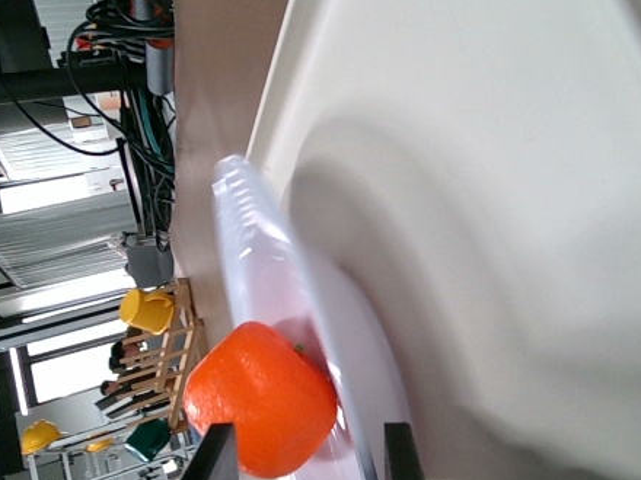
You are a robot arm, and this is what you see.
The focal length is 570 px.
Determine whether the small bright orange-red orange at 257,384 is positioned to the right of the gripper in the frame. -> No.
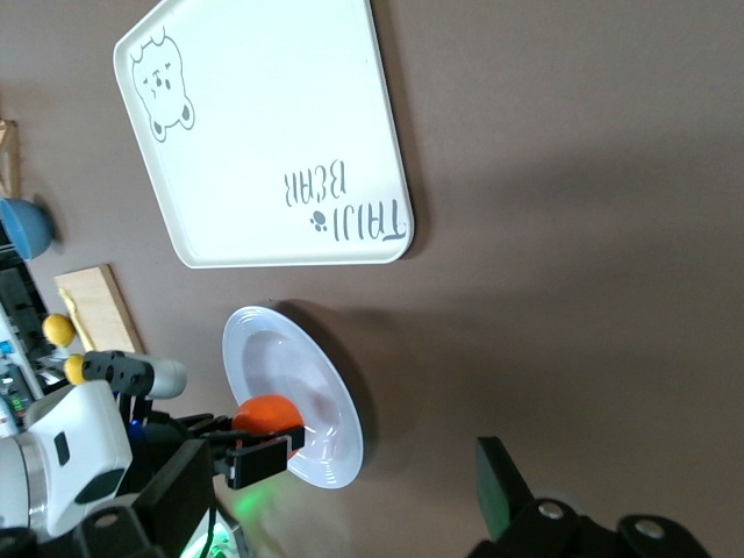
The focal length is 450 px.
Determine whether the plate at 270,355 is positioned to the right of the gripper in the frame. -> No.
